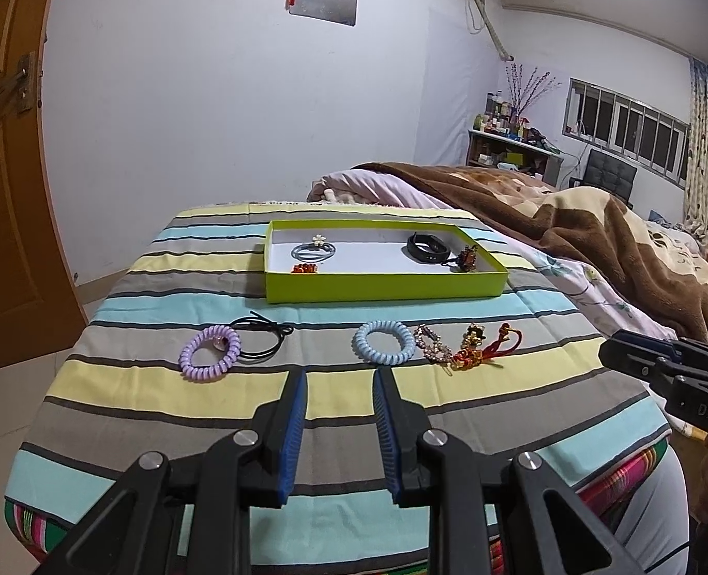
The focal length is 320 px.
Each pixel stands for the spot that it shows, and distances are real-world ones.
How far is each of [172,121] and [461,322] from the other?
1.28 m

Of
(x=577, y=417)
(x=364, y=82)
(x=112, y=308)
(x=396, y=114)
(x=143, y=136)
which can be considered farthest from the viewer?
(x=396, y=114)

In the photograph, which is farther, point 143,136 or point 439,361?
point 143,136

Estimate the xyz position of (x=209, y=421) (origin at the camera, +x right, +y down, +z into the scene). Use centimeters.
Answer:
(-9.7, 9.1, 18.6)

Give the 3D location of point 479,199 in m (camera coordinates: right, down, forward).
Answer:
(0.350, -0.243, 0.814)

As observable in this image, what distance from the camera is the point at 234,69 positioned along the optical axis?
1.04 meters

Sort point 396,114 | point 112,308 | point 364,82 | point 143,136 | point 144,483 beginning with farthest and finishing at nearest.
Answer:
point 396,114 > point 364,82 > point 143,136 > point 112,308 > point 144,483

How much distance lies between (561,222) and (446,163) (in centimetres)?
170.8

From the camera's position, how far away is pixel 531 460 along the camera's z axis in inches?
2.50

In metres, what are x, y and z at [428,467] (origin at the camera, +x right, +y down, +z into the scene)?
(0.020, 0.046, 0.071)

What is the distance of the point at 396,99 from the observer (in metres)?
1.66

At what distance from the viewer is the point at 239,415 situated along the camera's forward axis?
195mm

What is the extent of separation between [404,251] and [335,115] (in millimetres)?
1332

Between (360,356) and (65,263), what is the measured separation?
3.285ft

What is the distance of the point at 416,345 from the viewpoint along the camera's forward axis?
0.28 m

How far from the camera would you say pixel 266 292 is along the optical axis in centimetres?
30.1

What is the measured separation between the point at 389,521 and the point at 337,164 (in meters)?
1.69

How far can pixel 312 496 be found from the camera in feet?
0.50

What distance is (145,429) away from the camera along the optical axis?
0.17 m

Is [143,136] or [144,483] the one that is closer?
[144,483]

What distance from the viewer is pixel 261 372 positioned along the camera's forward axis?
0.23m

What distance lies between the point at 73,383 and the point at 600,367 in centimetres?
50.9
